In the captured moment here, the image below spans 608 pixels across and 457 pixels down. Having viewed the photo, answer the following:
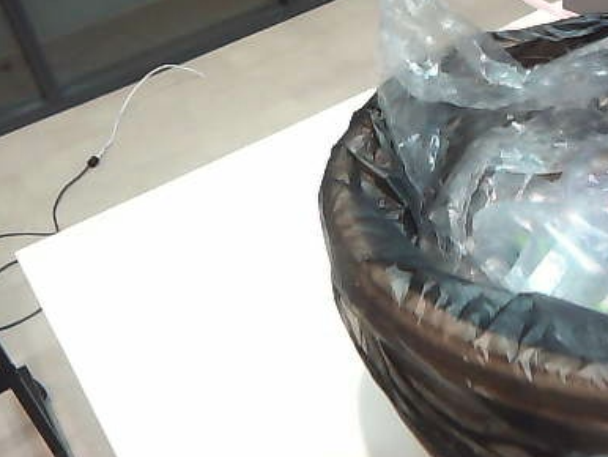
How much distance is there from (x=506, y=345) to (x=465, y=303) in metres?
0.022

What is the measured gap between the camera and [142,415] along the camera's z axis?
0.556m

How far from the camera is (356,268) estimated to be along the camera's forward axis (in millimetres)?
258

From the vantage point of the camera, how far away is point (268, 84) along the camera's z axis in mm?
2673

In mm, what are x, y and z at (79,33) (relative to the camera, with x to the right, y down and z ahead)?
(-844, -733, 2751)

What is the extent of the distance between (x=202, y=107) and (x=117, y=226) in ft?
6.297

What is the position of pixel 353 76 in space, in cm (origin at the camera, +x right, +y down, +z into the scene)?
(18.1, -55.3, 260.3)

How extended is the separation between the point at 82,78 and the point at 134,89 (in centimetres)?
20.0

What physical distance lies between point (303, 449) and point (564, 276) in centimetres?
29.0

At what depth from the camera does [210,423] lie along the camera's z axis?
1.764 ft

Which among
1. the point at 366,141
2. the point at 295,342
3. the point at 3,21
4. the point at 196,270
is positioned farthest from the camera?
the point at 3,21

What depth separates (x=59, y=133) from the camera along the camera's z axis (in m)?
2.662

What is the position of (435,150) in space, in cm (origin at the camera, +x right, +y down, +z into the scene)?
(6.2, -3.7, 33.6)

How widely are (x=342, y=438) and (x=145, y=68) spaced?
2.595 metres

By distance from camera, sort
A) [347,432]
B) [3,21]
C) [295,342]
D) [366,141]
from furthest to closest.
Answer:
[3,21] > [295,342] > [347,432] > [366,141]

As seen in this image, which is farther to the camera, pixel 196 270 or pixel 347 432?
pixel 196 270

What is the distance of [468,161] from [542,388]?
0.147 meters

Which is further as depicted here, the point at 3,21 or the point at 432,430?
the point at 3,21

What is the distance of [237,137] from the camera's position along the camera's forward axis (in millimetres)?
2408

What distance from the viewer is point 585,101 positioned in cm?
27.4

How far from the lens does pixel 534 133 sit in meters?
0.316

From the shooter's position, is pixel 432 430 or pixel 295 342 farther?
pixel 295 342

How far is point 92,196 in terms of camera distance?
2.289 m
